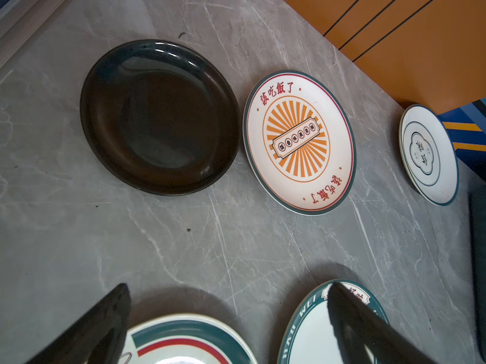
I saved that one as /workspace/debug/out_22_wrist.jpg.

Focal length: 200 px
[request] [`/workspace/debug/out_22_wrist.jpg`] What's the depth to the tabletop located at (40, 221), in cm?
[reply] 15.4 centimeters
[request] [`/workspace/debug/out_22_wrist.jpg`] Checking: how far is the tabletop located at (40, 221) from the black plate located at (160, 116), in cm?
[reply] 12.9 centimeters
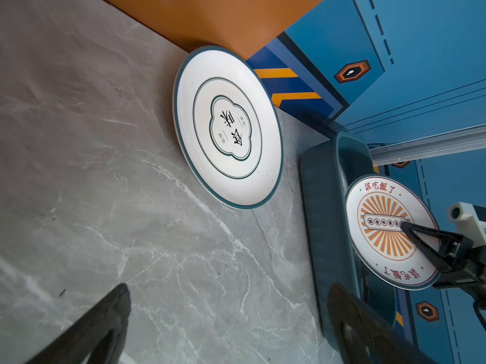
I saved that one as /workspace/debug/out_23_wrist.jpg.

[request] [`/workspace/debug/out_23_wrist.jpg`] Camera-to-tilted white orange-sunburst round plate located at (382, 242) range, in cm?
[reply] 36.3 centimeters
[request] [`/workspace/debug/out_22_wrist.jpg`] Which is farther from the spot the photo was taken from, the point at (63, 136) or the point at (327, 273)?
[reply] the point at (327, 273)
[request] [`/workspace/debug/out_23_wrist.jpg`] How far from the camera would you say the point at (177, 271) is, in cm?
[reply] 18.0 centimeters
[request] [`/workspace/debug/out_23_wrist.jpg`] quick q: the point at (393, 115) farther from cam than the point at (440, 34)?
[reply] yes
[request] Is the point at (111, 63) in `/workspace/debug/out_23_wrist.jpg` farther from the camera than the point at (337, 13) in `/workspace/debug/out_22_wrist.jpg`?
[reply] no
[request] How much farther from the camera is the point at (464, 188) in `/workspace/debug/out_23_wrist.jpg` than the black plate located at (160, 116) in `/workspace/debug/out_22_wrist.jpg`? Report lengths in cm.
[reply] 35.9 centimeters
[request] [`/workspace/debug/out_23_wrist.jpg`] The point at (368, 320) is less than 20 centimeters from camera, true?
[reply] yes
